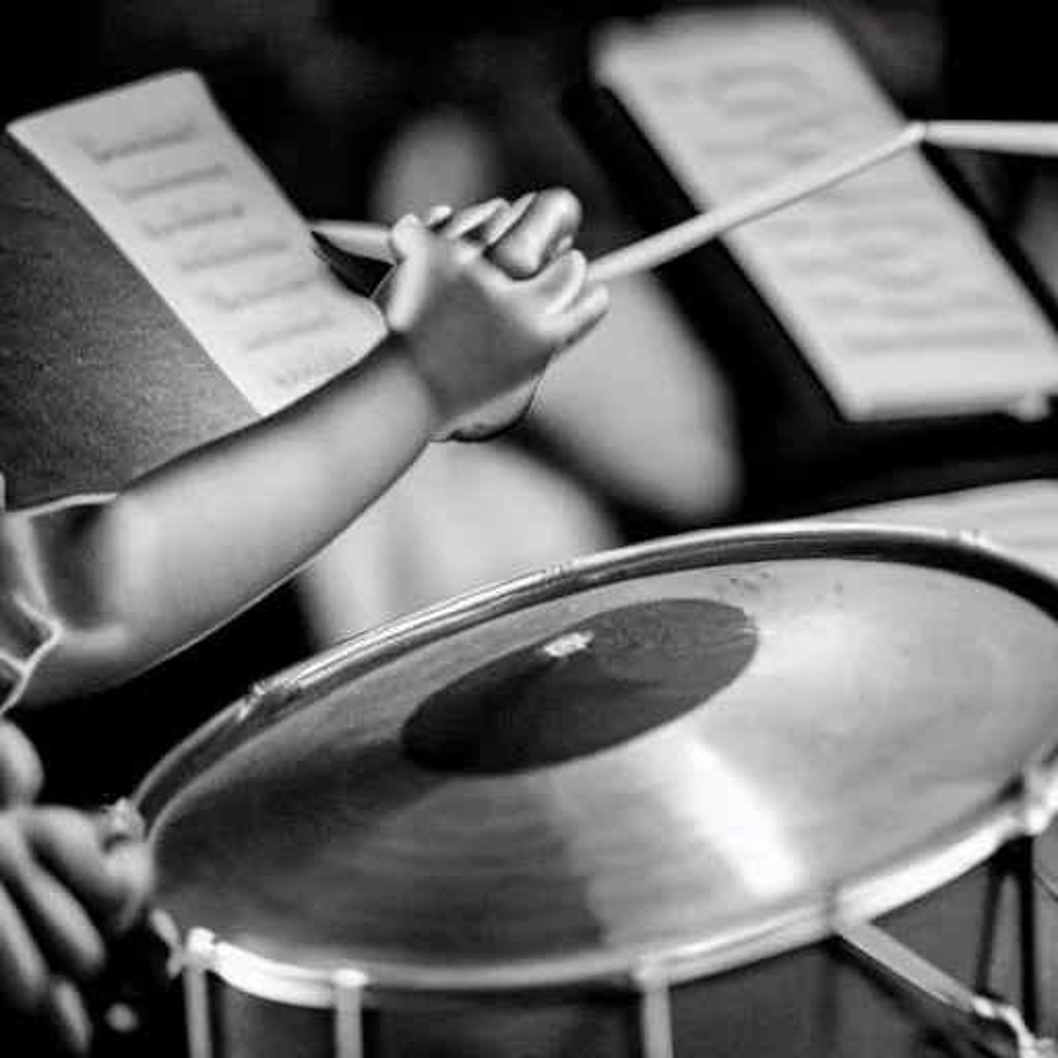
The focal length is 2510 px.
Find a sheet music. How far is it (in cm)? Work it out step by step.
Position in the image: (207, 232)
Edges: (83, 100), (335, 372)
Span in pixels = √((335 - 83)² + (372 - 100)²) = 371 px
Actual span ≈ 23.0 cm
Distance = focal length · actual span / span in pixels = 2510 · 23.0 / 371 = 155.6 cm
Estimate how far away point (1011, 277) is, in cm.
192.4
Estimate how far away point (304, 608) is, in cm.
160.7
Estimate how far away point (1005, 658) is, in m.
1.225
